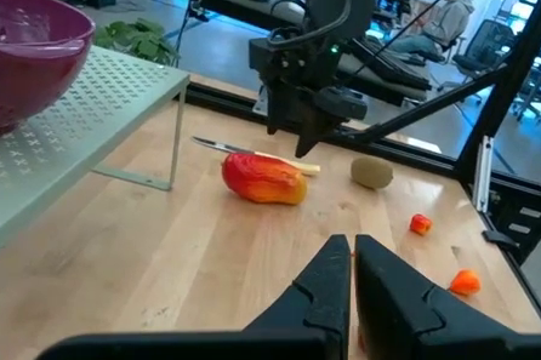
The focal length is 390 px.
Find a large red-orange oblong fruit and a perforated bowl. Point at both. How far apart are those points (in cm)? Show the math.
Large red-orange oblong fruit: pixel (265, 180), depth ≈ 50.6 cm
Perforated bowl: pixel (20, 73), depth ≈ 18.4 cm
Offset in the image plane ≈ 9.3 cm
Depth offset = 50.6 − 18.4 = 32.2 cm
Straight-line distance = √(offset in the image plane² + depth offset²) = √(9.3² + 32.2²) = 33.5 cm
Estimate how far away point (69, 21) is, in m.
0.27
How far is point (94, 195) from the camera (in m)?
0.45
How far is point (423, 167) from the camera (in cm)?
81.1
